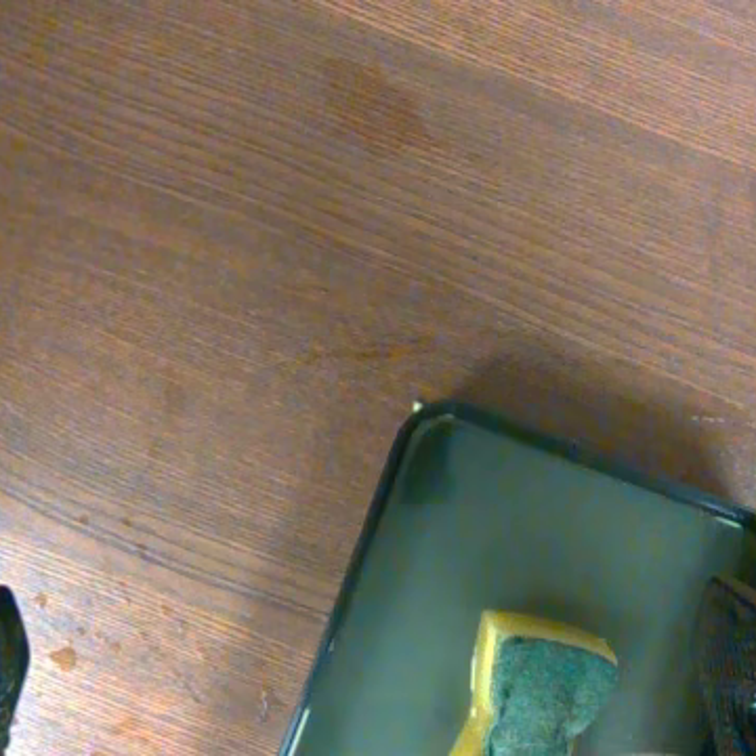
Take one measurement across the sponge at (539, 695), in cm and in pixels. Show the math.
True span ≈ 5.3 cm
Opposite edges: (471, 681), (598, 708)
Span in pixels = √((598 − 471)² + (708 − 681)²) = 130 px
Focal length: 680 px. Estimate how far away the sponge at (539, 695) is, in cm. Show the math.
Distance from the camera = focal length × true span ÷ span in pixels = 680 × 5.3 ÷ 130 = 27.7 cm
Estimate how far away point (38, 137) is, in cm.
31.9
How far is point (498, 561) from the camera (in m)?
0.309
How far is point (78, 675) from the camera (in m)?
0.314
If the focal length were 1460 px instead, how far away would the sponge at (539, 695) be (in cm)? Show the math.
Distance from the camera = focal length × true span ÷ span in pixels = 1460 × 5.3 ÷ 130 = 59.5 cm
